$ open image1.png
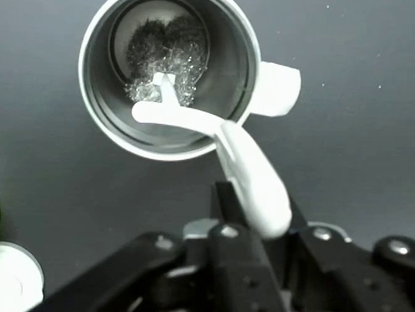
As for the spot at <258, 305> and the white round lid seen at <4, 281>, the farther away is the white round lid seen at <4, 281>.
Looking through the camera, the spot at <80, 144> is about 44.8 cm away.
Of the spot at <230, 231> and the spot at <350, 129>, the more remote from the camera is the spot at <350, 129>.
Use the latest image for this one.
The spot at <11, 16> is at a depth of 40.7 cm.
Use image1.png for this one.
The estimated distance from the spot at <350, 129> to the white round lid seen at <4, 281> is 38.8 cm.
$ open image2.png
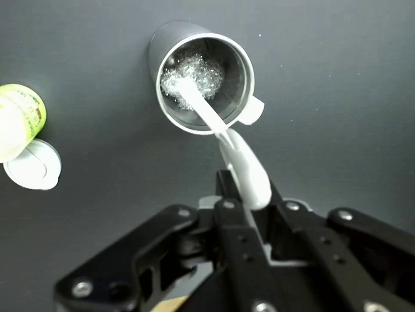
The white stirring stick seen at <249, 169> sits 15.3 cm from the camera.
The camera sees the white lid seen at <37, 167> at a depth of 48.9 cm.
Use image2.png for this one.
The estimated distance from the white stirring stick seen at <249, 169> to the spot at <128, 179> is 42.2 cm.
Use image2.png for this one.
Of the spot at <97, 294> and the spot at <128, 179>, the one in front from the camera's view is the spot at <97, 294>.
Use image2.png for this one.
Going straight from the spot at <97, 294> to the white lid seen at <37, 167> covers 47.6 cm.
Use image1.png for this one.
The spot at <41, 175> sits 45.1 cm from the camera.
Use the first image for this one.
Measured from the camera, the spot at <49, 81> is 42.7 cm away.
